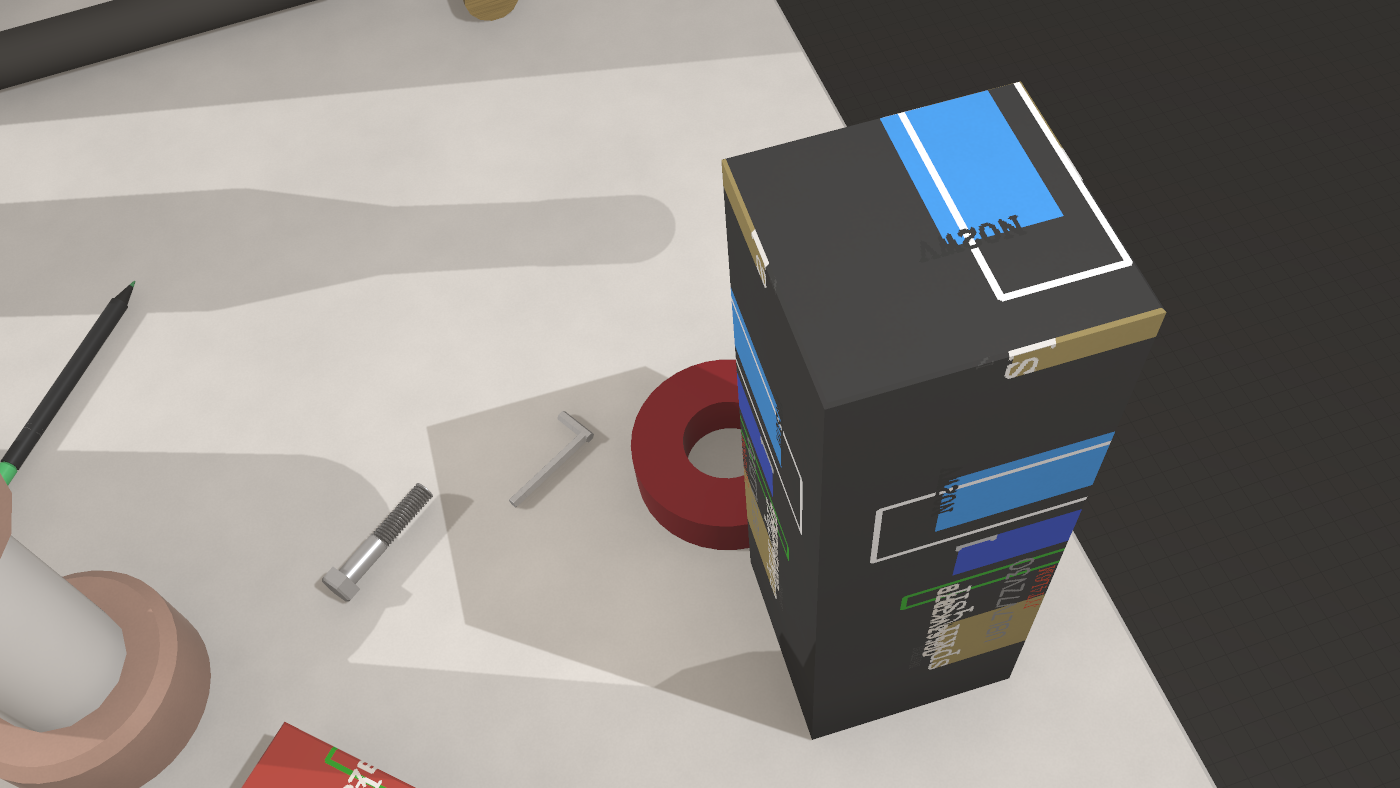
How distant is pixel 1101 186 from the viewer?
1.368 m

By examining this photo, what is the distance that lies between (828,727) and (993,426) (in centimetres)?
17.3

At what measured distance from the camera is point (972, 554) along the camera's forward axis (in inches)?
12.07

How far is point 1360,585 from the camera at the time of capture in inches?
43.27

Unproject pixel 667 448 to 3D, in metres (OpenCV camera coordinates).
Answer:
(-0.012, 0.020, 0.440)

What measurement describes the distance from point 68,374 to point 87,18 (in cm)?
19.6

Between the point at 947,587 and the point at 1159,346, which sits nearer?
the point at 947,587

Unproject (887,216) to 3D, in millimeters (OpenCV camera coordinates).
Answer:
(38, -36, 250)

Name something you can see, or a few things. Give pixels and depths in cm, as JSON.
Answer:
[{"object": "pen", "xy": [64, 385], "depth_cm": 48.9}]

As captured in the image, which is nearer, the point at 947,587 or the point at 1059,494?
the point at 1059,494

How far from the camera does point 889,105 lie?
4.780 ft

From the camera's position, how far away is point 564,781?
1.304 feet

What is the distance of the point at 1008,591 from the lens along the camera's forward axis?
33.6 centimetres

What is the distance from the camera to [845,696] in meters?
0.371

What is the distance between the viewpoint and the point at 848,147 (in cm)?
26.1

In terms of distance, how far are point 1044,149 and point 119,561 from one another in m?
0.364

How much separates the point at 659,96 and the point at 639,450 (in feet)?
0.655

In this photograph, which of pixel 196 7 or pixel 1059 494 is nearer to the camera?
pixel 1059 494
